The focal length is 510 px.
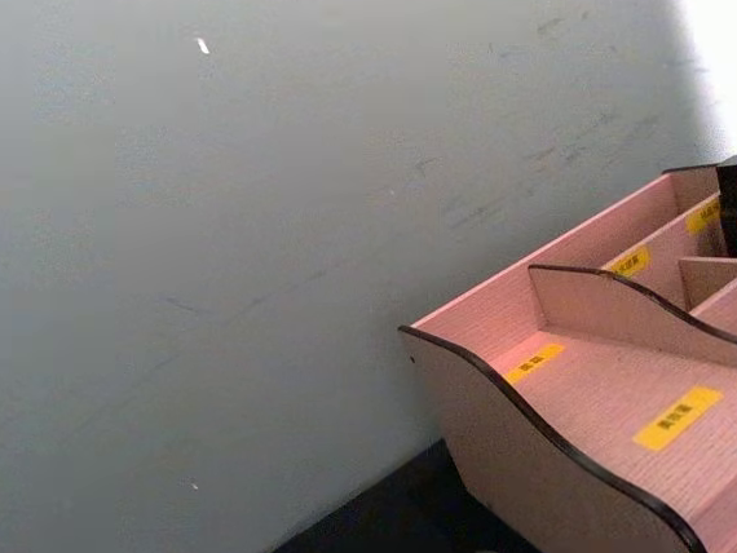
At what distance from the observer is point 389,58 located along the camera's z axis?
0.37m

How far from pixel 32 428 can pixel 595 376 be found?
0.38 meters

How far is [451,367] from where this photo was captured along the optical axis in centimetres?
30.4

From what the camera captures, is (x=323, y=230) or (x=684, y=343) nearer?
(x=684, y=343)

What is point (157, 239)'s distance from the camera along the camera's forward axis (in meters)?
0.35

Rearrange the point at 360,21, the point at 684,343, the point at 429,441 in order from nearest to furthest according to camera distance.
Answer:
the point at 684,343, the point at 360,21, the point at 429,441

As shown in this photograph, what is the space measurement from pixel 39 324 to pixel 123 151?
0.13m

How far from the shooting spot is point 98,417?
36.7 centimetres

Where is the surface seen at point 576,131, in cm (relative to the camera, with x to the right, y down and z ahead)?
(18.1, -12.7, 44.1)

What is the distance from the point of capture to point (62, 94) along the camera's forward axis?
0.31 metres

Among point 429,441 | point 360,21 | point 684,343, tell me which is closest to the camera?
point 684,343

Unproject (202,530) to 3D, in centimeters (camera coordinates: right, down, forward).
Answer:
(-13.6, 20.7, 41.8)

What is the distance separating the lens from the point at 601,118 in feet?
1.47

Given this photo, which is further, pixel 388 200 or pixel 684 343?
pixel 388 200

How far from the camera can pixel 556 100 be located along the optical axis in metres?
0.43

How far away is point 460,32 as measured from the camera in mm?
383

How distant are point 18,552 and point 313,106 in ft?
1.27

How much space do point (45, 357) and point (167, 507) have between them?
0.15m

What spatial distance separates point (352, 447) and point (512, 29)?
37.1 cm

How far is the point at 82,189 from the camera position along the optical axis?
0.32m

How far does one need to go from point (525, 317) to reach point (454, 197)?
0.367 ft

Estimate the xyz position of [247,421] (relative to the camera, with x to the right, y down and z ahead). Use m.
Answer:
(-0.096, 0.115, 0.407)
